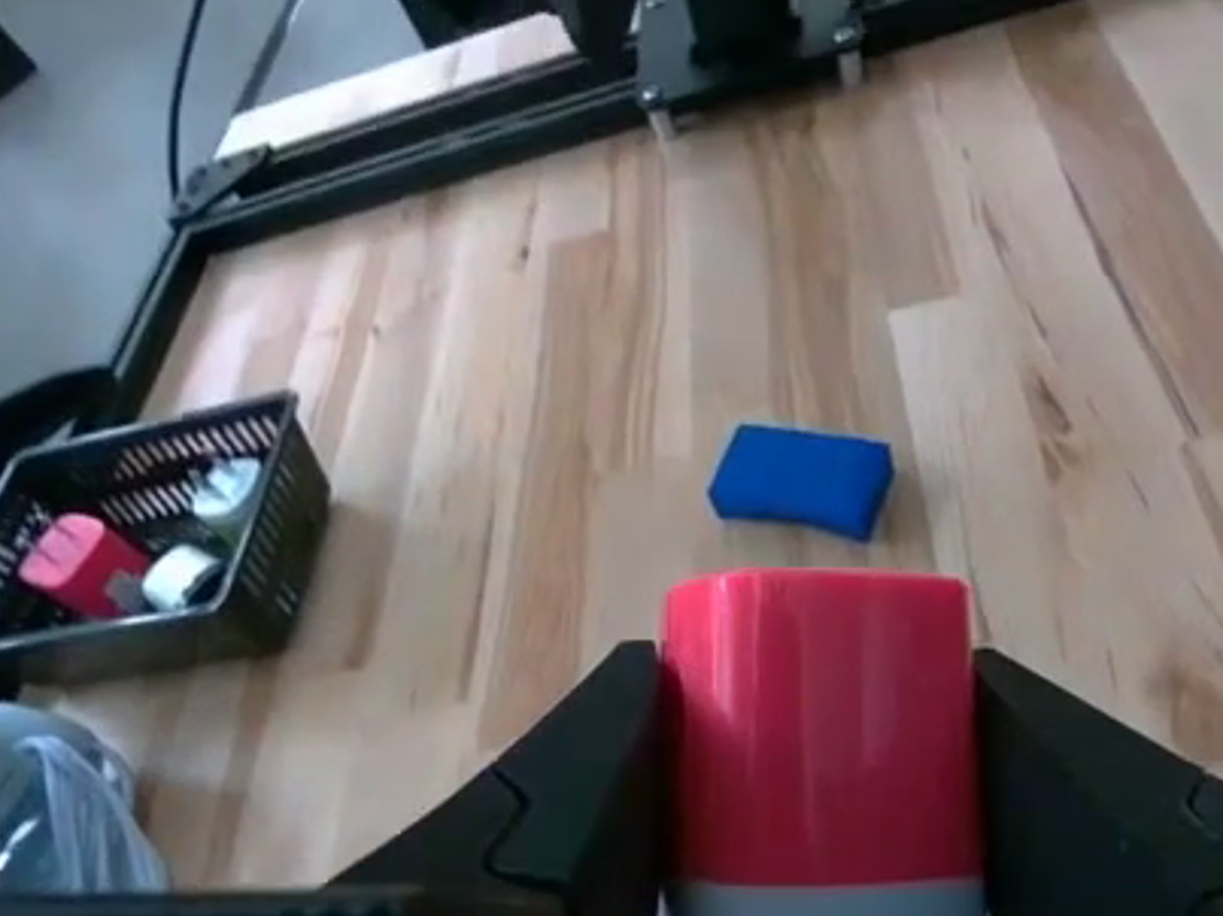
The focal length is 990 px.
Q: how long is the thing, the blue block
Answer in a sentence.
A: Judging from the image, the blue block is about 6.3 centimeters long.
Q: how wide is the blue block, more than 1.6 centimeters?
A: Yes.
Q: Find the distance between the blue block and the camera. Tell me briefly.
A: The depth at the blue block is 36.0 centimeters.
